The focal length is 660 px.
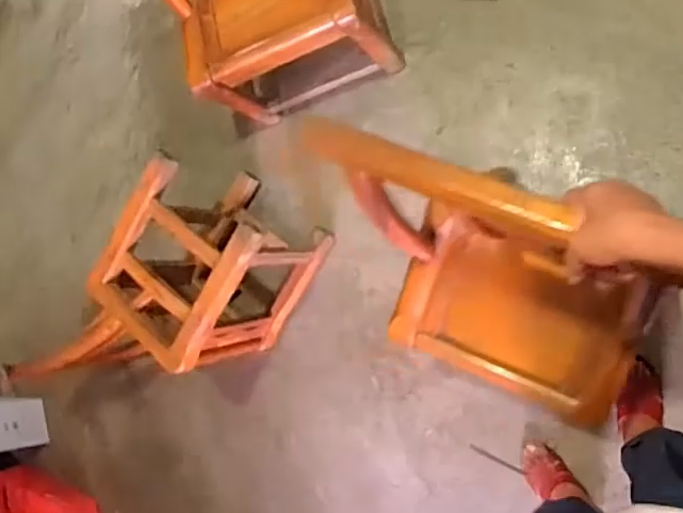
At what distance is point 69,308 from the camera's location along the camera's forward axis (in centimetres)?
176.1

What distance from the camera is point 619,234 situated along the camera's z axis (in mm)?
494

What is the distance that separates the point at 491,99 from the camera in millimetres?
1323

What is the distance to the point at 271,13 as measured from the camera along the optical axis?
1.195 m

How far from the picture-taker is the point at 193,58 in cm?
126.9

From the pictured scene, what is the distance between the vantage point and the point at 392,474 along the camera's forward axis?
56.96 inches

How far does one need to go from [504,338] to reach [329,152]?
1.611ft

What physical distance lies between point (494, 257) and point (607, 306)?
0.187m

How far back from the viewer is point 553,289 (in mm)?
946

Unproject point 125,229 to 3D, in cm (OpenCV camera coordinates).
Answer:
(-42.5, -3.5, 124.4)

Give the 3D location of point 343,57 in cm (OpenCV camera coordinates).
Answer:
(-0.2, -46.1, 148.8)

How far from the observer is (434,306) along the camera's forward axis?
1.041 m

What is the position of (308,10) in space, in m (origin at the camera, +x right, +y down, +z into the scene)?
(-0.072, -0.455, 1.176)

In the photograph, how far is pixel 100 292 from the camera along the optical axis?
1.296 meters
